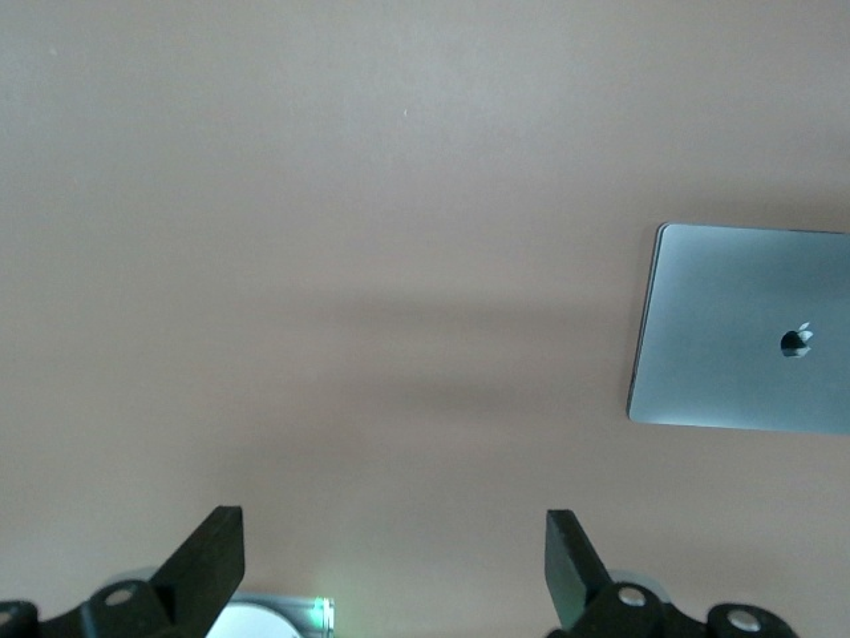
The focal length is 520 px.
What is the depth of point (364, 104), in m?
0.47
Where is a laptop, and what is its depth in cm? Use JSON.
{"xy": [745, 342], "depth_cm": 52.0}
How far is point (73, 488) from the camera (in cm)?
60.1
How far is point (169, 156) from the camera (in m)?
0.49
